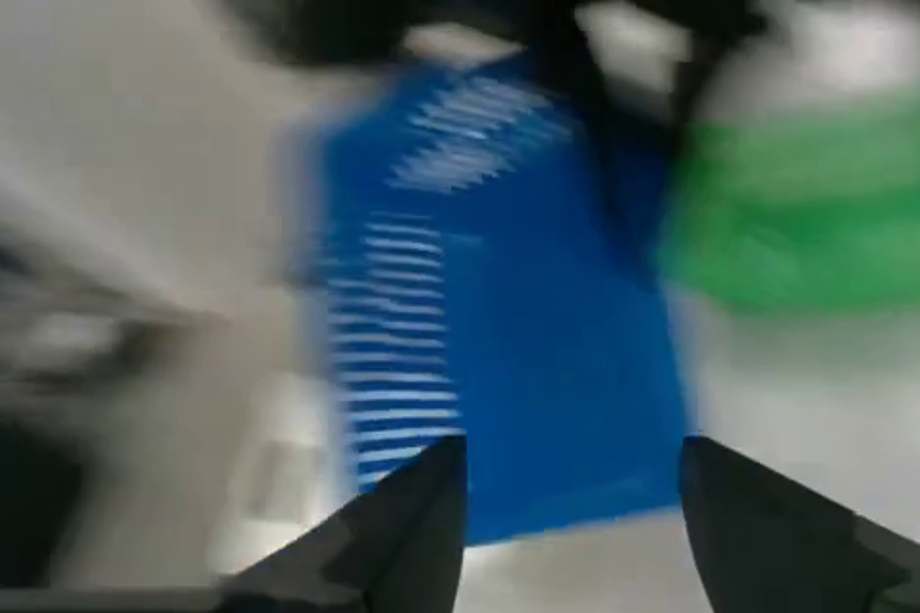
Operator: How far left or right of the fingertips is the green basket at x=832, y=211?
Robot: Approximately 187 mm right.
Operator: Along the tool's pointing axis, how far past the tip is the green basket at x=832, y=211?
Robot: That'd be 305 mm.
Operator: How far should the fingers shift up or down, in the wrist frame, to be in line with the green basket at x=832, y=211?
Robot: Around 6 mm up, I think.
